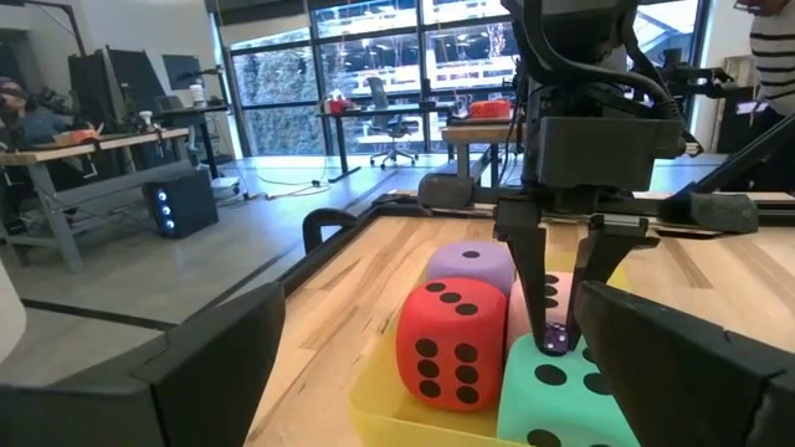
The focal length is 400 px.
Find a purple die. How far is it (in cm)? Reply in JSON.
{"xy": [478, 261], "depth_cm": 37.7}
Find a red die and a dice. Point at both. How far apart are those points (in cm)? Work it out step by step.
Red die: pixel (451, 324), depth ~ 28.7 cm
Dice: pixel (559, 407), depth ~ 20.5 cm
Offset across the image ~ 5.1 cm
Depth offset = 28.7 - 20.5 = 8.2 cm
Distance = sqrt(offset across the image**2 + depth offset**2) = sqrt(5.1**2 + 8.2**2) = 9.7 cm
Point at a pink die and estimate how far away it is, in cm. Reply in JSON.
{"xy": [559, 279], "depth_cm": 32.9}
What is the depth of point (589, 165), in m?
0.181
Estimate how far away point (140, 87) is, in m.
3.595
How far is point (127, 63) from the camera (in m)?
3.514
